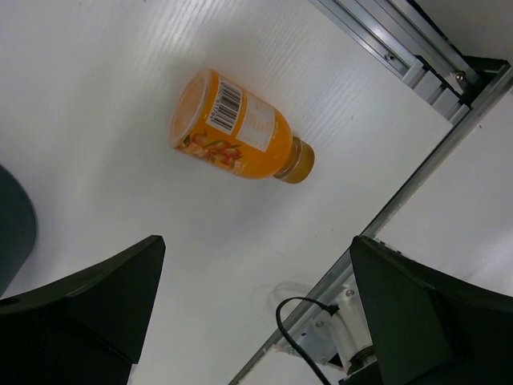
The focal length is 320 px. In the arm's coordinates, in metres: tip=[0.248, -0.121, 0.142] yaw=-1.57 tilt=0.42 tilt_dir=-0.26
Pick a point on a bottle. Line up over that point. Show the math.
Bottle: at (223, 126)
Going straight down, the gripper lands at: (241, 167)
Error right in the picture ≈ -0.012 m
Error up in the picture ≈ 0.034 m
Picture right, in the arm's axes = (cos(yaw), sin(yaw)) = (cos(-1.57), sin(-1.57)) = (0.001, -1.000)
Picture up, in the arm's axes = (-sin(yaw), cos(yaw)) = (1.000, 0.001)
Move = error right × picture right + error up × picture up = -0.012 × (0.001, -1.000) + 0.034 × (1.000, 0.001) = (0.034, 0.012) m
Goal = tip + move = (0.248, -0.121) + (0.034, 0.012) = (0.282, -0.109) m
Distance to move = √(0.034² + 0.012²) = 0.036 m
Lined up to begin with (within 0.02 m)? 0.036 ≥ 0.02, so no
